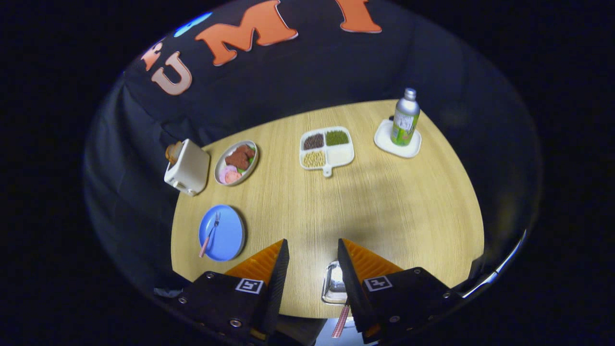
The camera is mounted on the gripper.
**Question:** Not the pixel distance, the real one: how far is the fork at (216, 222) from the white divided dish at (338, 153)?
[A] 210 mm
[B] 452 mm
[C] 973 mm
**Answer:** B

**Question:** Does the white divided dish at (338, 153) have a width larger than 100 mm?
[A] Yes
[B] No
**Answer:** A

